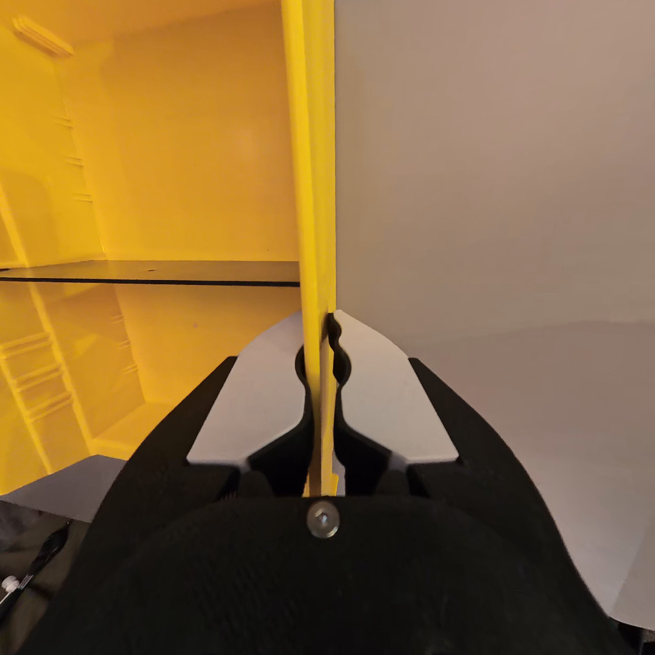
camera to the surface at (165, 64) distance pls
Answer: In this image, the depth of the surface at (165, 64) is roughly 160 mm.
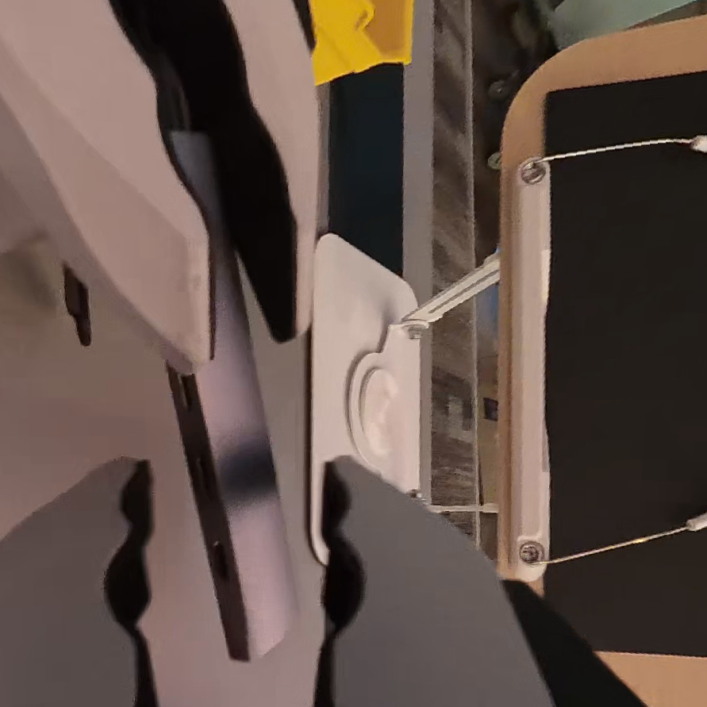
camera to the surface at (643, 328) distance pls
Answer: In this image, the depth of the surface at (643, 328) is roughly 355 mm.
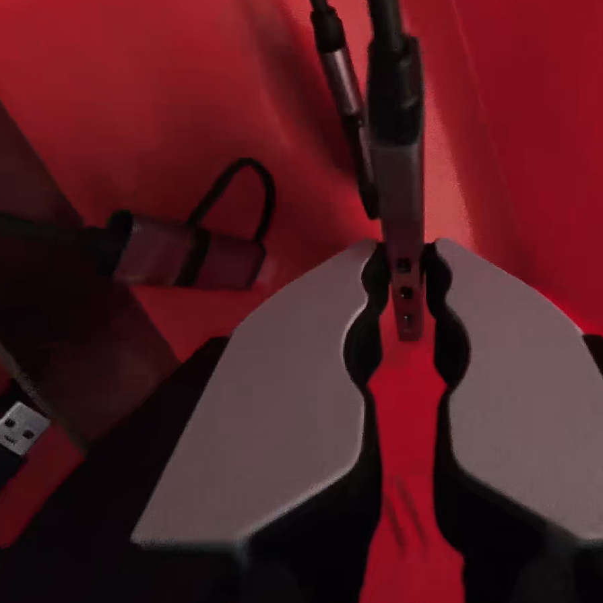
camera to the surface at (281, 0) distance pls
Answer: In this image, the depth of the surface at (281, 0) is roughly 159 mm.
